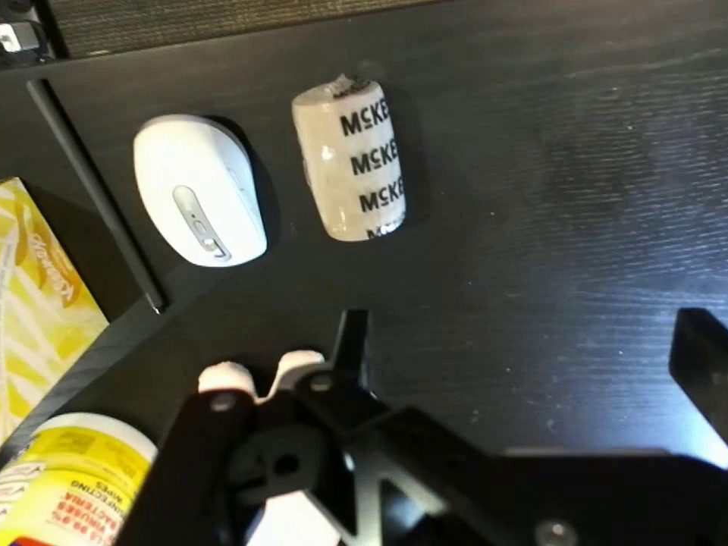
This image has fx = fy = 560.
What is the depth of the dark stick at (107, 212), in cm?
33.1
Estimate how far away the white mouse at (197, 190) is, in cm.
33.6
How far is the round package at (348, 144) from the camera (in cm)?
29.2
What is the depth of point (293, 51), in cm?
31.0
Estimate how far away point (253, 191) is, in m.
0.34
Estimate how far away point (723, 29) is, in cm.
30.2
